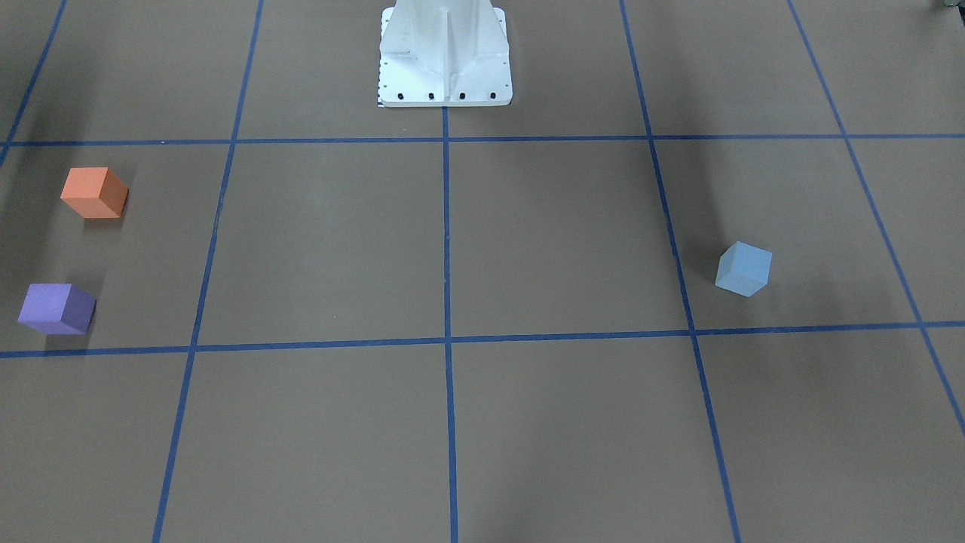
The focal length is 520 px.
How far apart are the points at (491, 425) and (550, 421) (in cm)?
9.1
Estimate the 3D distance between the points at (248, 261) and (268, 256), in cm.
3.3
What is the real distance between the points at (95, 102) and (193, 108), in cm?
18.3
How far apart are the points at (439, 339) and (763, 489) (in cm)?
52.8
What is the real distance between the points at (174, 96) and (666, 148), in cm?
96.2
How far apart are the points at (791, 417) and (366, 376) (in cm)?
66.5
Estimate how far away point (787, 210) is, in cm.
96.7
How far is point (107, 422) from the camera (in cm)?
75.7
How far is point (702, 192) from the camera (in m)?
0.973
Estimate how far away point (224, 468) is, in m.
0.741
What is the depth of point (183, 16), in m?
1.089
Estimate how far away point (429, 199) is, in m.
0.939
